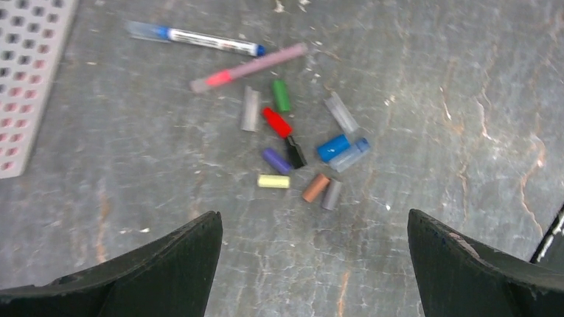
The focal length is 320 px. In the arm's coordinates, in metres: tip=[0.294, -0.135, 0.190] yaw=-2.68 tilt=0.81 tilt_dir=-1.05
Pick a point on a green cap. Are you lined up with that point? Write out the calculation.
Green cap: at (280, 96)
Going straight down, the gripper lands at: (324, 184)
Gap right in the image: about -0.043 m
Gap up in the image: about 0.086 m
Image right, in the arm's axes = (cos(yaw), sin(yaw)) = (cos(-2.68), sin(-2.68)) = (-0.895, -0.445)
Image up, in the arm's axes = (-sin(yaw), cos(yaw)) = (0.445, -0.895)
Move = gap right * image right + gap up * image up = -0.043 * (-0.895, -0.445) + 0.086 * (0.445, -0.895) = (0.077, -0.058) m
Goal = tip + move = (0.294, -0.135) + (0.077, -0.058) = (0.371, -0.193) m
Distance to move = sqrt(0.077^2 + (-0.058)^2) = 0.096 m
Lined up (within 0.02 m)? 0.096 >= 0.02, so no
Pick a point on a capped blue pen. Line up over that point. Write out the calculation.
Capped blue pen: at (196, 38)
Going straight down, the gripper lands at: (324, 184)
Gap right in the image: about -0.125 m
Gap up in the image: about 0.142 m
Image right, in the arm's axes = (cos(yaw), sin(yaw)) = (cos(-2.68), sin(-2.68)) = (-0.895, -0.445)
Image up, in the arm's axes = (-sin(yaw), cos(yaw)) = (0.445, -0.895)
Move = gap right * image right + gap up * image up = -0.125 * (-0.895, -0.445) + 0.142 * (0.445, -0.895) = (0.175, -0.071) m
Goal = tip + move = (0.294, -0.135) + (0.175, -0.071) = (0.469, -0.206) m
Distance to move = sqrt(0.175^2 + (-0.071)^2) = 0.189 m
Lined up already (within 0.02 m)? 0.189 >= 0.02, so no
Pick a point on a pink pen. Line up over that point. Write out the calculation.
Pink pen: at (248, 67)
Going straight down, the gripper lands at: (324, 184)
Gap right in the image: about -0.075 m
Gap up in the image: about 0.114 m
Image right, in the arm's axes = (cos(yaw), sin(yaw)) = (cos(-2.68), sin(-2.68)) = (-0.895, -0.445)
Image up, in the arm's axes = (-sin(yaw), cos(yaw)) = (0.445, -0.895)
Move = gap right * image right + gap up * image up = -0.075 * (-0.895, -0.445) + 0.114 * (0.445, -0.895) = (0.118, -0.069) m
Goal = tip + move = (0.294, -0.135) + (0.118, -0.069) = (0.412, -0.204) m
Distance to move = sqrt(0.118^2 + (-0.069)^2) = 0.137 m
Lined up already (within 0.02 m)? 0.137 >= 0.02, so no
